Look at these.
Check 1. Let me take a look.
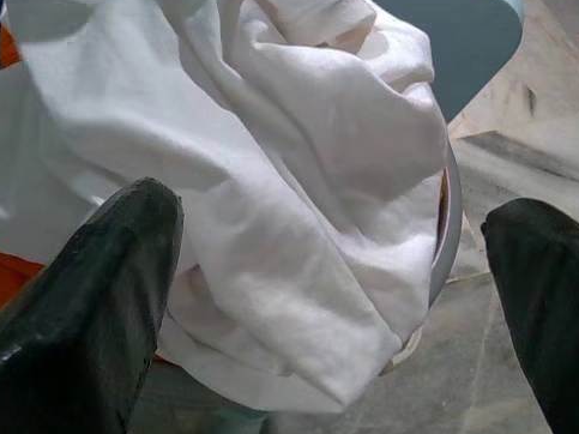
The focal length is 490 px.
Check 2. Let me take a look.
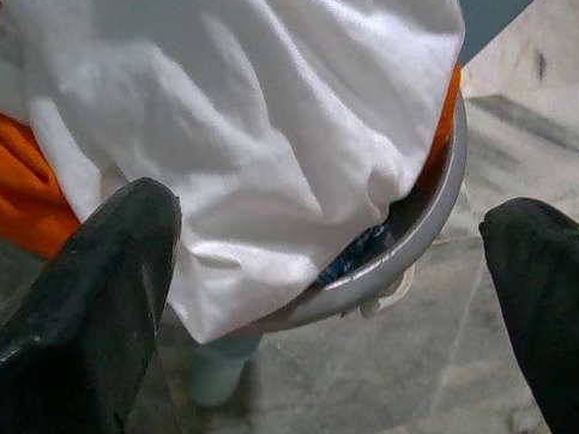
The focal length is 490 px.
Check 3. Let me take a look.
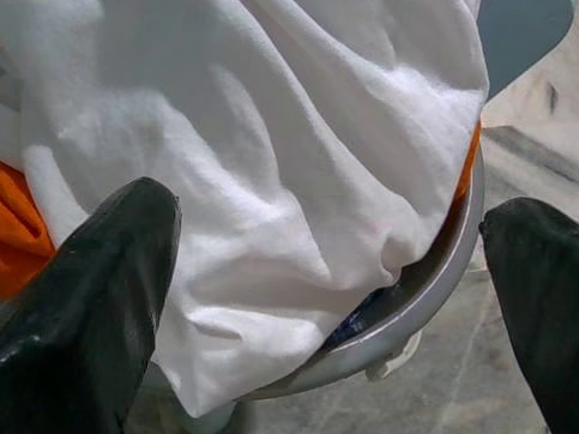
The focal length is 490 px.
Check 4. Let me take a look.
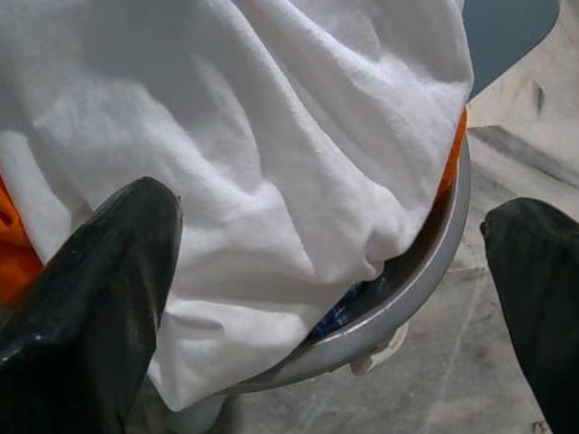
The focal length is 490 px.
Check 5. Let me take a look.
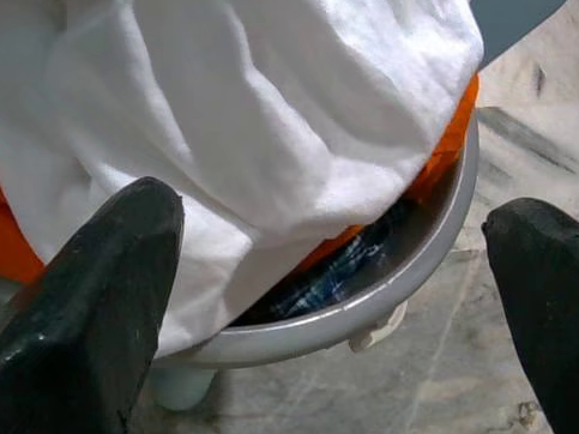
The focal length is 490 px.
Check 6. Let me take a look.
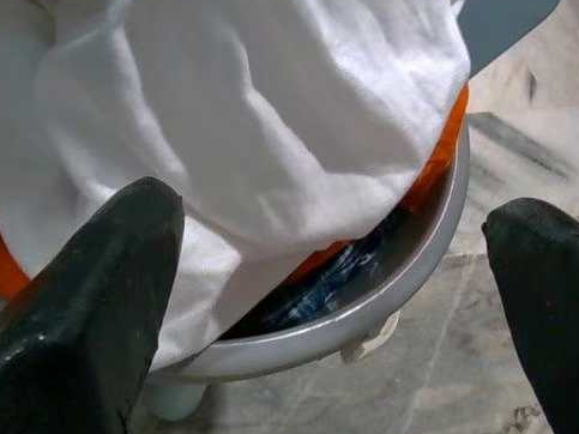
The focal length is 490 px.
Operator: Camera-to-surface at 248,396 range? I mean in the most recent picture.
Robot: 76.5 cm
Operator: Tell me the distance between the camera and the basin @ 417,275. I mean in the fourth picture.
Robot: 26.6 cm
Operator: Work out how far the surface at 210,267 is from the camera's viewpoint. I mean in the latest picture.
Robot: 18.1 cm
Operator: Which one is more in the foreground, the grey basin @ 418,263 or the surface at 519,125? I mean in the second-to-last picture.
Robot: The grey basin @ 418,263
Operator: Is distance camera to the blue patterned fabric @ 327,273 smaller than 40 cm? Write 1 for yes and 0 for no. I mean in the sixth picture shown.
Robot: 1
